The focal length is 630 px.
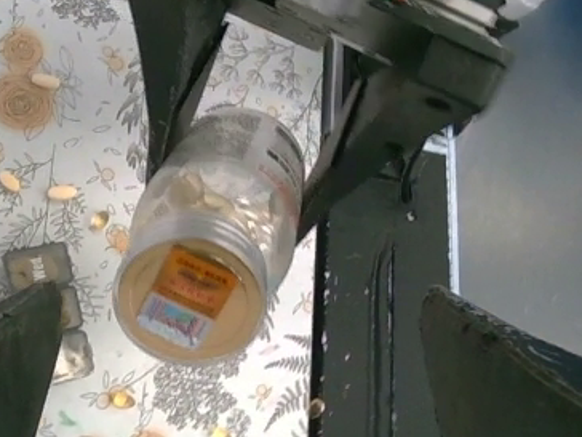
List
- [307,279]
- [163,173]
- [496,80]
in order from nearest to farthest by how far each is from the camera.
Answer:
[496,80], [163,173], [307,279]

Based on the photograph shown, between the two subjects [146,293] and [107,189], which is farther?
[107,189]

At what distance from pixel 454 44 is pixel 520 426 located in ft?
0.30

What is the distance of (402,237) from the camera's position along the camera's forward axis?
53.1 centimetres

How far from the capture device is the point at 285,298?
47.2 centimetres

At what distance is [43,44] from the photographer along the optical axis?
44.0 centimetres

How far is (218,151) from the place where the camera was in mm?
193

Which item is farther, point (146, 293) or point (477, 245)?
point (477, 245)

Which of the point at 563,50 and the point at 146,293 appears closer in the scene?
the point at 146,293

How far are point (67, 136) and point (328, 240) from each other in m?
0.21

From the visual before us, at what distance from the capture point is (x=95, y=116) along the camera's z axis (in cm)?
44.3

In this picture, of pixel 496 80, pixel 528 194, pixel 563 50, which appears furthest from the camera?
pixel 563 50

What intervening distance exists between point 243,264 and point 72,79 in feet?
1.13

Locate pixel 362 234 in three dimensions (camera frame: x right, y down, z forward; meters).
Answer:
(0.057, 0.013, 0.516)

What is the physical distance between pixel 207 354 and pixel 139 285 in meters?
0.03

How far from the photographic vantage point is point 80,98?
0.44 m

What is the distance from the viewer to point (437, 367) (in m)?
0.14

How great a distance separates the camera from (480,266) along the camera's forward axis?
563 mm

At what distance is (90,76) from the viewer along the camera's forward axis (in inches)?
17.71

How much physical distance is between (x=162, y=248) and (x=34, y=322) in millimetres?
36

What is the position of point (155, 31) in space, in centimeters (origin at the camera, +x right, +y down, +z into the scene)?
(-4.0, -5.5, 18.0)

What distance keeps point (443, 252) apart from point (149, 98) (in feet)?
1.28

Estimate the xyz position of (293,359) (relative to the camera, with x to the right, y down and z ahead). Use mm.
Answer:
(1, 104, 461)
